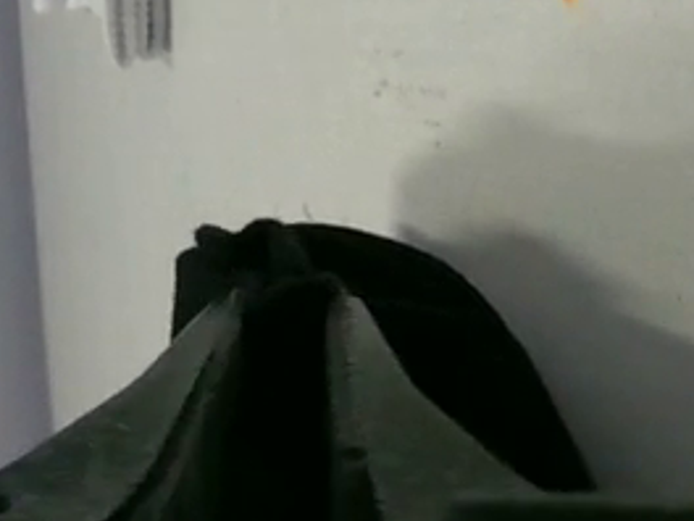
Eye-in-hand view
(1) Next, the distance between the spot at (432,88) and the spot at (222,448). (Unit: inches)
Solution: 3.4
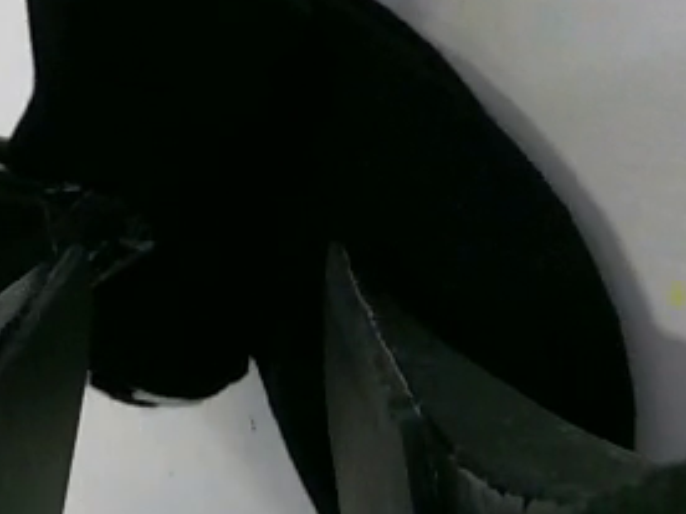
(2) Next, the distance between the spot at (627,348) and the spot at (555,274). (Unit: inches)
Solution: 0.5
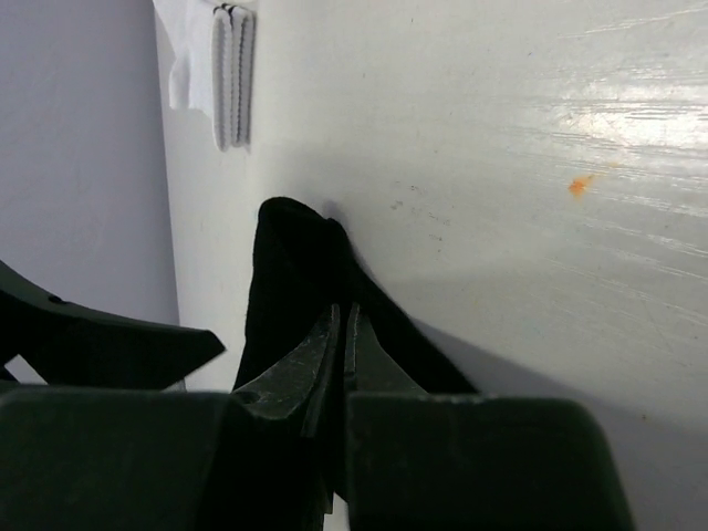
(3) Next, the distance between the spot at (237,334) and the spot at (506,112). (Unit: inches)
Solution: 11.6
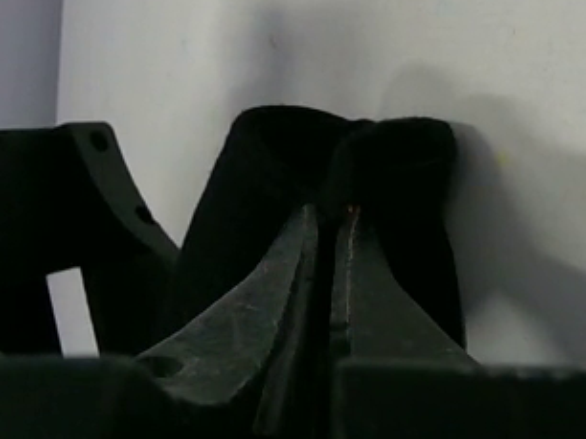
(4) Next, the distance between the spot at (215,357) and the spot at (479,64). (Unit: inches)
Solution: 3.8
